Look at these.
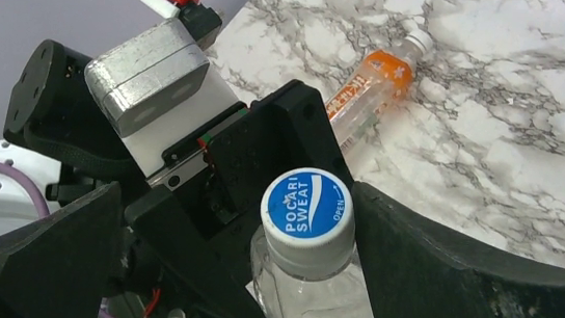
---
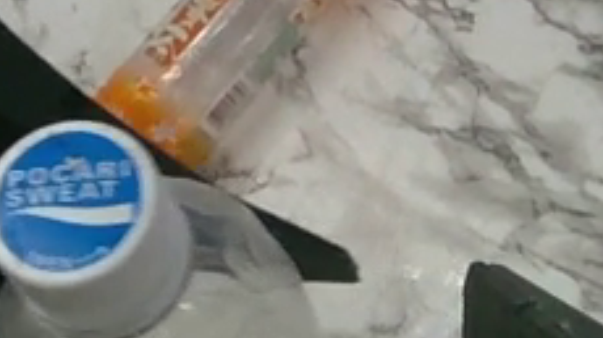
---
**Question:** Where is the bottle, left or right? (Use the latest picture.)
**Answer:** left

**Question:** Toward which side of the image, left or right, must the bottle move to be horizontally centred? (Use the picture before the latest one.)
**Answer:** left

